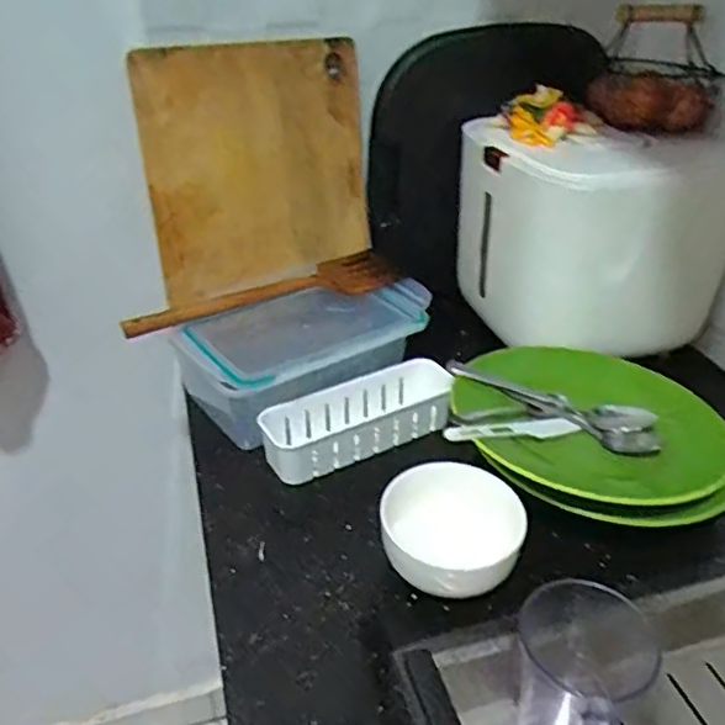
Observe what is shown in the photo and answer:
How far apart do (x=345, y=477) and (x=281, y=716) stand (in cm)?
24.1

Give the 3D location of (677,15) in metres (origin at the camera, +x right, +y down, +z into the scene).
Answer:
(0.334, -0.368, 0.729)

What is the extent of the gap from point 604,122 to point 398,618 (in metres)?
0.553

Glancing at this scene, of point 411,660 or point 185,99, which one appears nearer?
point 411,660

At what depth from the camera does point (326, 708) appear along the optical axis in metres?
0.475

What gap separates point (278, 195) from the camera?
792 millimetres

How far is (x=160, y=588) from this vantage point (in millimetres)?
1211

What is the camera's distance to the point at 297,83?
746mm

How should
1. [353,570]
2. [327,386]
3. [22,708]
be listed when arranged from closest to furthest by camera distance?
[353,570] → [327,386] → [22,708]

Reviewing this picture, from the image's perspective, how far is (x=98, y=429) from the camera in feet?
3.222

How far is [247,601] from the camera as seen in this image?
0.546m

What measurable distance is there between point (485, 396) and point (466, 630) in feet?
0.692

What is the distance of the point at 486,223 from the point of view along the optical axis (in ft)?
2.484

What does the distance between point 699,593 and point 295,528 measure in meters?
0.339

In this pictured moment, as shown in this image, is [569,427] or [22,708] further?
[22,708]

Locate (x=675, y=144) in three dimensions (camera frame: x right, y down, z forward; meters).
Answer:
(0.330, -0.230, 0.727)

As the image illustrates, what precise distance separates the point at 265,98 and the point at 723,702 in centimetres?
70.2

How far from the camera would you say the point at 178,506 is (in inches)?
45.57

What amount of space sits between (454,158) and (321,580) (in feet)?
1.676

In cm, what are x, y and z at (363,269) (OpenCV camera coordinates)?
(0.1, -11.2, 82.4)

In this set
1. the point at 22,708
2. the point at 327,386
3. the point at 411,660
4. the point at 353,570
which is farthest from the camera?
the point at 22,708

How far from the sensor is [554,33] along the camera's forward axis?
731mm
